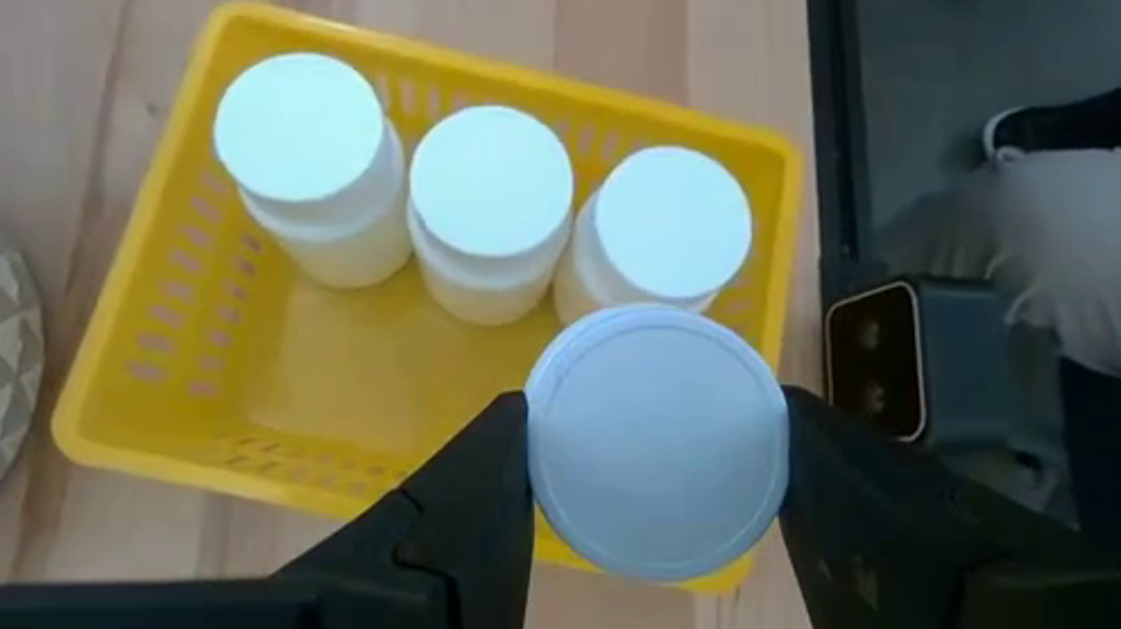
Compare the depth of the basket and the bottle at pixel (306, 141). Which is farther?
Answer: I think the basket.
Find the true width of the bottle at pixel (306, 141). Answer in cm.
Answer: About 3.7 centimeters.
